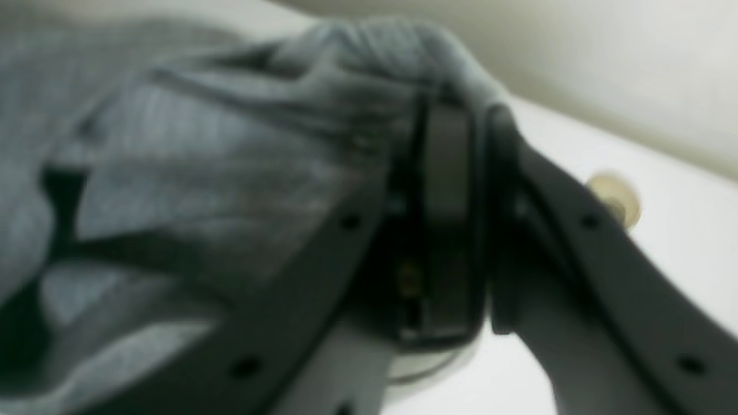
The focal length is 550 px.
Input: I want to know how far the spot at pixel (601, 120) is from the camera. (Unit: centimetres) No need to be exact. Digits only.
Output: 61
Input: So how far away from us is the spot at pixel (492, 385) in this picture (centimetres)? No need to be exact. Digits only.
Output: 45
Input: For the spot at pixel (511, 62) and the spot at pixel (589, 259), which is farther from the camera?
Output: spot at pixel (511, 62)
Input: Depth to the spot at pixel (366, 255), please. (Unit: centimetres) No need to be exact. Digits only.
Output: 8
Input: the camera and the spot at pixel (651, 309) less than 11 cm apart? True or false?
Output: True.
Input: From this vantage point, how far off is the spot at pixel (341, 266) (centimetres)? No need to be exact. Digits only.
Output: 8
